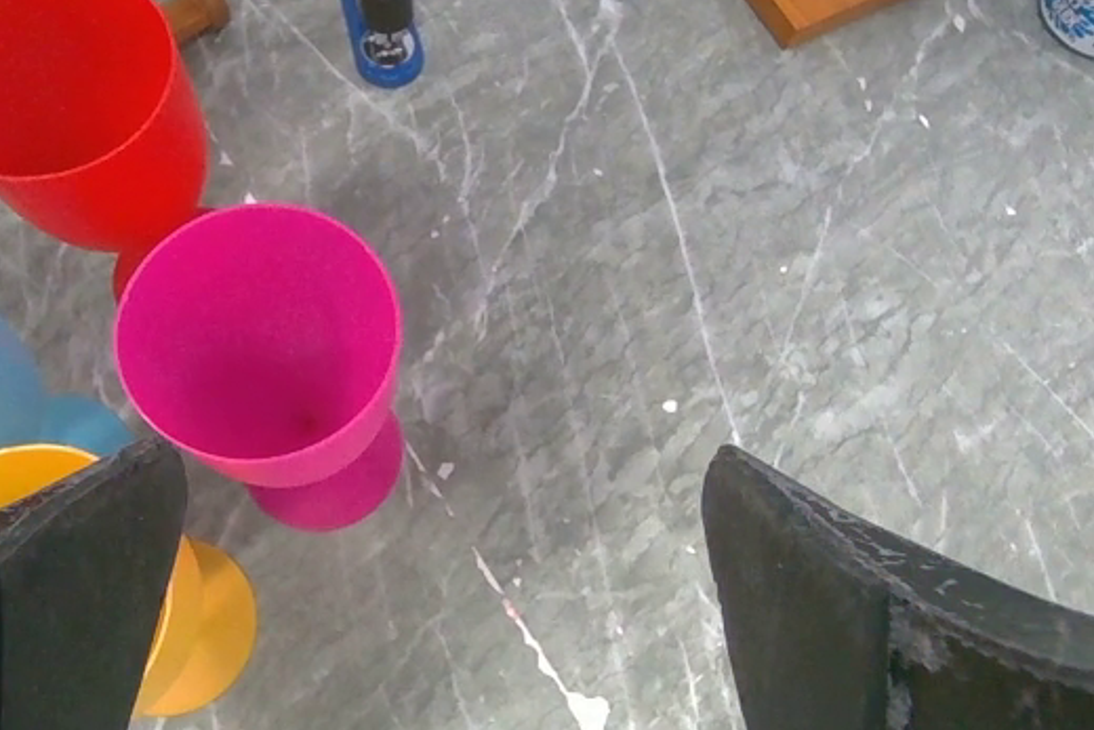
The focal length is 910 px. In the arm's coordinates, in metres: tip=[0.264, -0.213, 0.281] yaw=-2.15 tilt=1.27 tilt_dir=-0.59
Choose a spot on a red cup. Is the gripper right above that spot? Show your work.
Red cup: pixel (62, 110)
Spot straight below the gripper: (429, 618)
Gap right in the picture ≈ -0.150 m
Gap up in the picture ≈ 0.176 m
Picture right, in the arm's axes = (cos(yaw), sin(yaw)) = (cos(-2.15), sin(-2.15)) = (-0.547, -0.837)
Picture up, in the arm's axes = (-sin(yaw), cos(yaw)) = (0.837, -0.547)
Move = gap right · picture right + gap up · picture up = -0.150 · (-0.547, -0.837) + 0.176 · (0.837, -0.547) = (0.229, 0.029) m
New position = tip + move = (0.264, -0.213) + (0.229, 0.029) = (0.493, -0.184) m
Distance to move = √(0.229² + 0.029²) = 0.231 m
Lined up (within 0.02 m)? 0.231 ≥ 0.02, so no
